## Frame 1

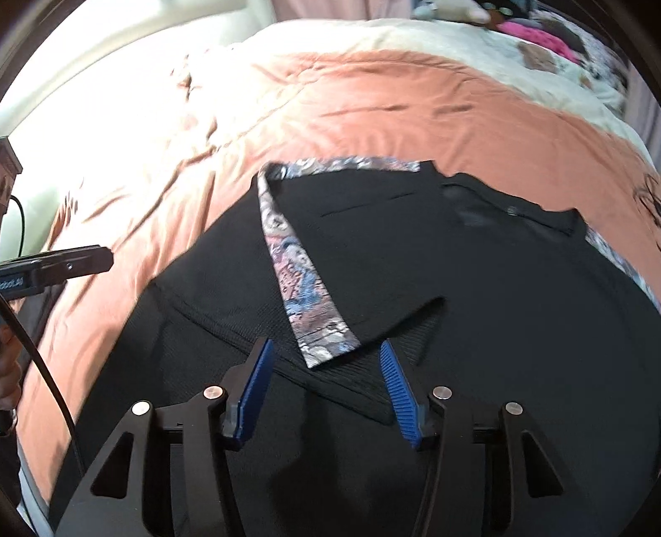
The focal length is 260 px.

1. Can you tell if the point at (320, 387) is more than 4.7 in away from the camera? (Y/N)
Y
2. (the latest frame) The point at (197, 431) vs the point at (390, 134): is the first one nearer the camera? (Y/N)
Y
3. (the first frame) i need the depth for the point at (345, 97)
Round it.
18 in
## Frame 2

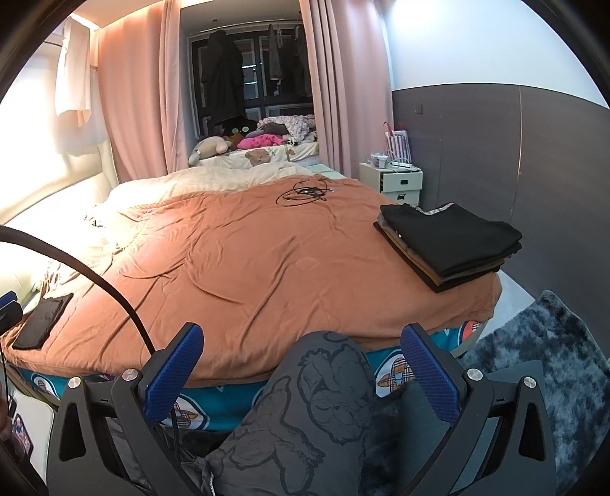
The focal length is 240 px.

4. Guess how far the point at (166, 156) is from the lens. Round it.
66 in
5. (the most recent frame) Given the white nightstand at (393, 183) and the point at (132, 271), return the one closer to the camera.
The point at (132, 271)
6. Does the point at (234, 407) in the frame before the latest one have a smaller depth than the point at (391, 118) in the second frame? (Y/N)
Y
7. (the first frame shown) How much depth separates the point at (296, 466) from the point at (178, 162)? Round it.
12 in
